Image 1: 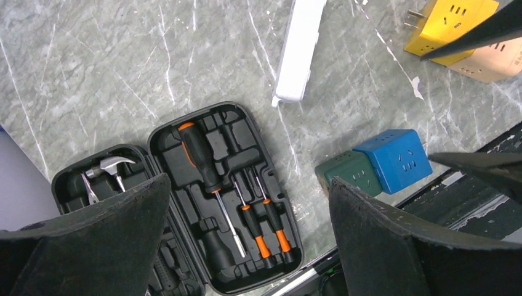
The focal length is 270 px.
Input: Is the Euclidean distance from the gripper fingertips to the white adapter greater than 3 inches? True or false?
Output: true
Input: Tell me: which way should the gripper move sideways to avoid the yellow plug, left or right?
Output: left
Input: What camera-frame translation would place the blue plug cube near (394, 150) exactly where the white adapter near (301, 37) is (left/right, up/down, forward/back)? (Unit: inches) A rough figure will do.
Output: left by 4 inches, then up by 5 inches, then back by 1 inch
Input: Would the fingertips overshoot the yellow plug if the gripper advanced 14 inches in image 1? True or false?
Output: true
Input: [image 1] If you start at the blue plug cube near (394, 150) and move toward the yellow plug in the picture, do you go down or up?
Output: up
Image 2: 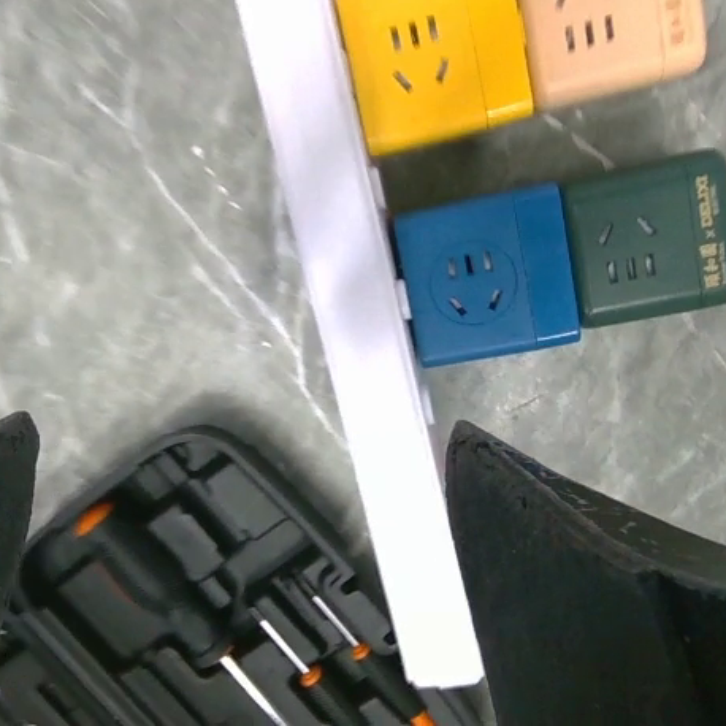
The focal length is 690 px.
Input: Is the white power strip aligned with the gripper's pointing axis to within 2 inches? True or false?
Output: true
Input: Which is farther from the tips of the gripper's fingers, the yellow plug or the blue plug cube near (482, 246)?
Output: the yellow plug
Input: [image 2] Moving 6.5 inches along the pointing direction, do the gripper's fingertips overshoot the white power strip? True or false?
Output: true
